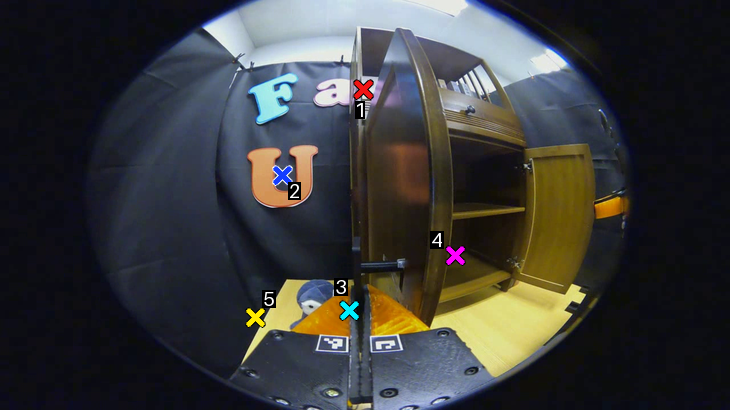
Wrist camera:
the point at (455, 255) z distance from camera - 28.8 inches.
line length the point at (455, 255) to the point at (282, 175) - 34.0 inches.
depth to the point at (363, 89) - 11.9 inches.
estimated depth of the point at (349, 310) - 3.9 inches.
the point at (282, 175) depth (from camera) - 27.5 inches.
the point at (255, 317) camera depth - 24.7 inches.
